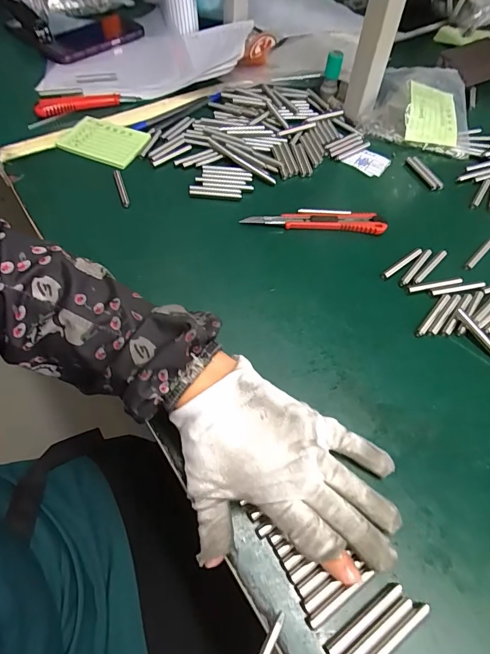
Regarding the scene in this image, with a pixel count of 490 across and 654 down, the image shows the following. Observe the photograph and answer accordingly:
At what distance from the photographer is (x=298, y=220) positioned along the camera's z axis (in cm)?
42.7

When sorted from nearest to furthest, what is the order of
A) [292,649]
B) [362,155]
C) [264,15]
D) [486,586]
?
[292,649], [486,586], [362,155], [264,15]

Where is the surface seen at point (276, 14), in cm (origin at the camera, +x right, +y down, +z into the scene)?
(6.2, -62.4, 78.8)

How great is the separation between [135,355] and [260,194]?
11.38 inches

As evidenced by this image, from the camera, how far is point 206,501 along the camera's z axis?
0.242m

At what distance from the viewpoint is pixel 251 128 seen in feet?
1.699

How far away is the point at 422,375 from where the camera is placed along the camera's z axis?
13.16 inches

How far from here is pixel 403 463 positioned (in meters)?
0.291

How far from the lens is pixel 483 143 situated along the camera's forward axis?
0.532m

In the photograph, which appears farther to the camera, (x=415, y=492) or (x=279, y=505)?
(x=415, y=492)

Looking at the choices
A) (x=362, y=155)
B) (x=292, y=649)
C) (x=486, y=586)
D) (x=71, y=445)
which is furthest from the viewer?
(x=362, y=155)

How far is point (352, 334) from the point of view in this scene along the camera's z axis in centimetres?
35.4

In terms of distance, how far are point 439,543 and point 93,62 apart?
31.05 inches

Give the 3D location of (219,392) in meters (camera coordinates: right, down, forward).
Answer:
(-0.016, 0.042, 0.251)

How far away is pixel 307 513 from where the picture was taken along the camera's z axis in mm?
243

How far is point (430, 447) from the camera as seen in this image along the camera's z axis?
0.301 m

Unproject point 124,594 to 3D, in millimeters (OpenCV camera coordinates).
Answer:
(-119, 264, 385)

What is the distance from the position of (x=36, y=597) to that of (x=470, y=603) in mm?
299

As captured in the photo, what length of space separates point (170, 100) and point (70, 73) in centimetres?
18.2

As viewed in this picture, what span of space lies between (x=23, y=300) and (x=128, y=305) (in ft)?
0.202

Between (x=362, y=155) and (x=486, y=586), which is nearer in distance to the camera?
(x=486, y=586)

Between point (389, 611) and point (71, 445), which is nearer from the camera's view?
point (389, 611)

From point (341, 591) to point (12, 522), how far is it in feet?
0.911
